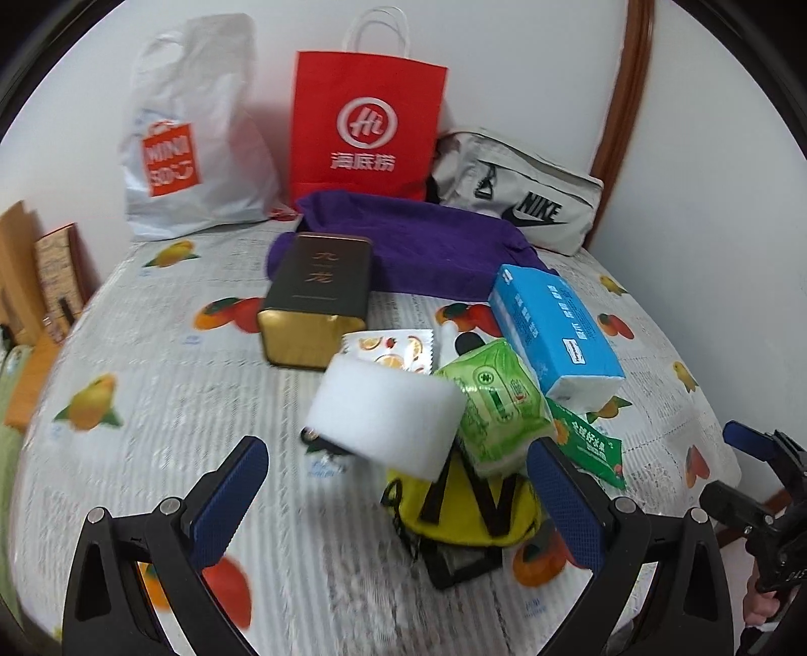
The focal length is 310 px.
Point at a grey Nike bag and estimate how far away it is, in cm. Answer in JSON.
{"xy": [520, 192], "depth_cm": 45.0}
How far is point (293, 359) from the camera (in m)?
0.237
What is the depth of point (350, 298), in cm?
21.8
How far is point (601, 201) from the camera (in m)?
0.623
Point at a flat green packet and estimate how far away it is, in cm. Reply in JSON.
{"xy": [590, 449], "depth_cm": 19.0}
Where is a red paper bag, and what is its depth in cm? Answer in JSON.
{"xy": [366, 126], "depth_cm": 37.4}
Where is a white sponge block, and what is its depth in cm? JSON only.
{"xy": [384, 419], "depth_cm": 15.3}
